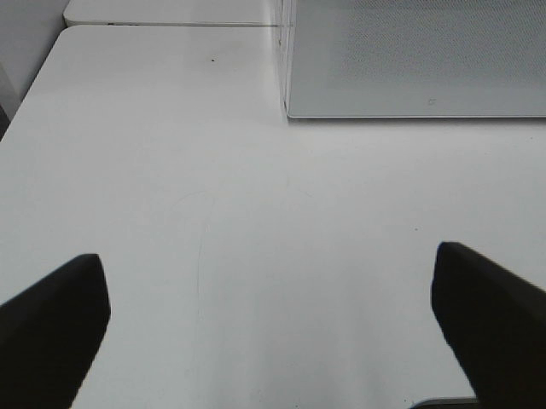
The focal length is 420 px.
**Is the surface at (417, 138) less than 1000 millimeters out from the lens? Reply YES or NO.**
YES

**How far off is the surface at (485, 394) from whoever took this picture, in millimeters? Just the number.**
99

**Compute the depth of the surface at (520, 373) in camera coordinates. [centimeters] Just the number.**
8.5

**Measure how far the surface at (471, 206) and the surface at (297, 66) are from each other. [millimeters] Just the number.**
244

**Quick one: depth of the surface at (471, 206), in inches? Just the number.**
18.0

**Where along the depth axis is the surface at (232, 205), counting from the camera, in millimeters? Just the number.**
452

